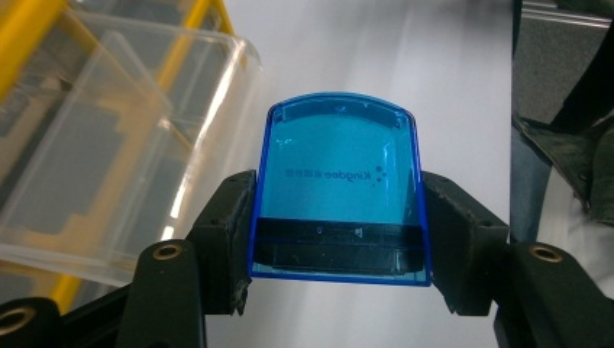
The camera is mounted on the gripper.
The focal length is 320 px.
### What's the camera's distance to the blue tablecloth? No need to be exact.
I can't answer that: there isn't a blue tablecloth in the photo.

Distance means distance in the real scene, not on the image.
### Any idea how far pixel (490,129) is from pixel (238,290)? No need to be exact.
Estimated: 349 mm.

